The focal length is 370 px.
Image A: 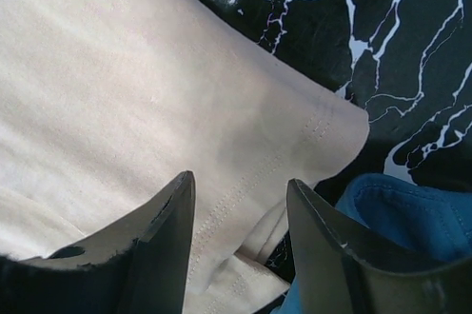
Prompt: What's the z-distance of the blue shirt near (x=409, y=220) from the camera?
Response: The range from the camera to the blue shirt near (x=409, y=220) is 159 millimeters.

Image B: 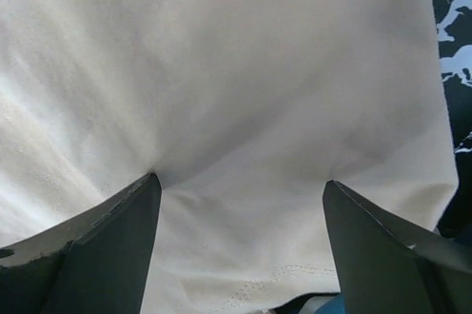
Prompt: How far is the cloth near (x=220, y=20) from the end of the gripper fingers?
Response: Right now, the cloth near (x=220, y=20) is 65 millimeters from the gripper tips.

